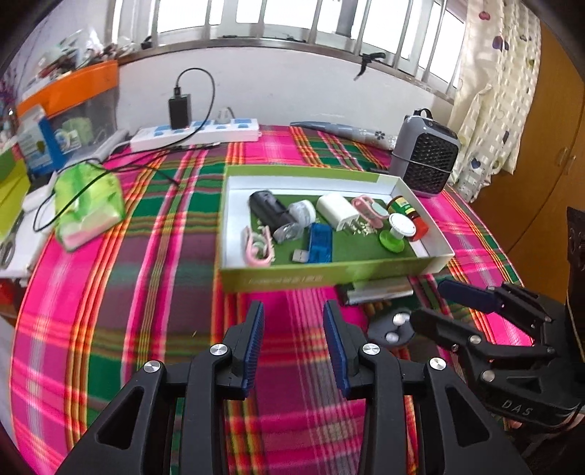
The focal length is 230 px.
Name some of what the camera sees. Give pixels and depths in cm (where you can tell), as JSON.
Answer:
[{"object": "clear jar", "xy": [302, 212]}, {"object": "power strip", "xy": [197, 132], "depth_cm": 34.0}, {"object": "blue USB tester", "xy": [320, 243], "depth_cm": 20.8}, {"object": "red-capped jar", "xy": [411, 217], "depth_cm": 23.9}, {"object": "white charger", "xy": [335, 211], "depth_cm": 23.4}, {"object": "grey heater", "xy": [428, 159], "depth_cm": 27.9}]

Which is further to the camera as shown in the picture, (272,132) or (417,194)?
(272,132)

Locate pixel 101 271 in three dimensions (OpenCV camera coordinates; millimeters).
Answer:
(-190, 23, 165)

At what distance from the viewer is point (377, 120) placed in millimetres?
604

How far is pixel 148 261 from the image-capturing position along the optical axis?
184 mm

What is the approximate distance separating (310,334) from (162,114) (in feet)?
2.095

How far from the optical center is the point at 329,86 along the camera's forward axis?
0.506m

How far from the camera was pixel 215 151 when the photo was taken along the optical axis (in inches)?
13.44

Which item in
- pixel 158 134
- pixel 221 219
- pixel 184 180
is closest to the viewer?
pixel 221 219

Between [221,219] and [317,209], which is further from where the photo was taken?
[317,209]

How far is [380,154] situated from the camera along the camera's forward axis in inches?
17.43

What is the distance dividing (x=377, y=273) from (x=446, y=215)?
24.3cm

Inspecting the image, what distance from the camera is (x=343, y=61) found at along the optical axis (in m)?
0.449

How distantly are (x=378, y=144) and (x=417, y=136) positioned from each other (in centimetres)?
19.7

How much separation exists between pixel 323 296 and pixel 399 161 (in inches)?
9.62

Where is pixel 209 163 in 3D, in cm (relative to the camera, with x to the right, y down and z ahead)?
(-12.4, -12.8, 30.6)

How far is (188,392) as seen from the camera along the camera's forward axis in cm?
5.3

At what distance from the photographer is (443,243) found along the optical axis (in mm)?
218
